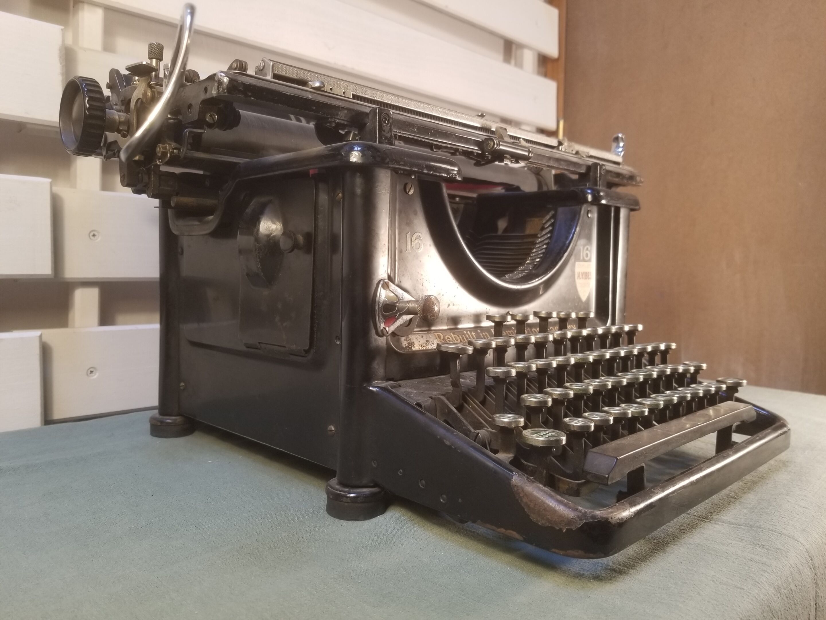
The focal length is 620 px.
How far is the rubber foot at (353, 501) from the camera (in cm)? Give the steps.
Endpoints: (325, 491), (388, 504)
Physical size ≈ 3.7 cm
Size in the image = √((388 - 325)² + (504 - 491)²) = 64 px
Distance = focal length · physical size / size in the image = 620 · 3.7 / 64 = 35.8 cm
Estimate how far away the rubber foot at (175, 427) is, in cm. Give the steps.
Endpoints: (149, 424), (195, 428)
Physical size ≈ 3.9 cm
Size in the image = √((195 - 149)² + (428 - 424)²) = 46 px
Distance = focal length · physical size / size in the image = 620 · 3.9 / 46 = 52.6 cm
